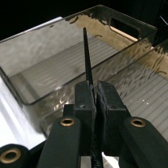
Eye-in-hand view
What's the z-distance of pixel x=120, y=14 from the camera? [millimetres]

352 mm

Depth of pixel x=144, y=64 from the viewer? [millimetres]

275 mm

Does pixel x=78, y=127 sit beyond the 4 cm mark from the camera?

yes

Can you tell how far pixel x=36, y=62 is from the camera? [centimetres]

35.9 cm

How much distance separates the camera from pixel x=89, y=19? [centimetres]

39.5 cm

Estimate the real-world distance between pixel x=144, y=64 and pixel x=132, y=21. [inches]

4.3 in

